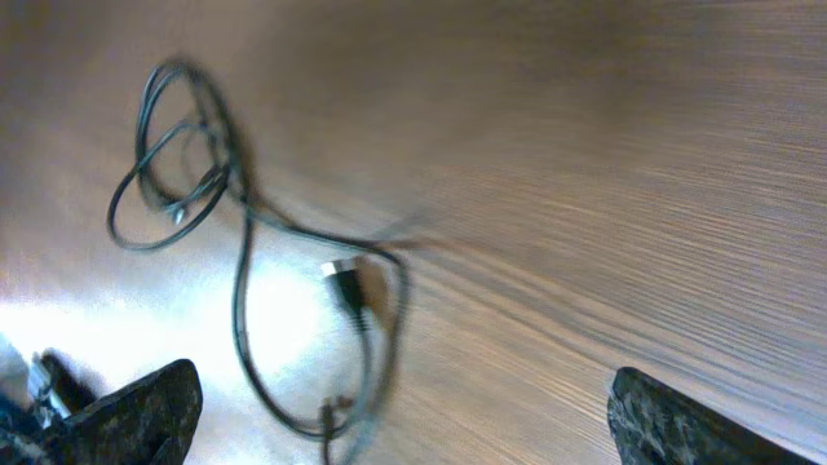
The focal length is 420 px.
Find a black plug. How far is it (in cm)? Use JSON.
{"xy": [340, 270], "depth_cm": 29.5}
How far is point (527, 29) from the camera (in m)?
0.228
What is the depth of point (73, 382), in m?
0.569
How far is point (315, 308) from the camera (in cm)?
31.6
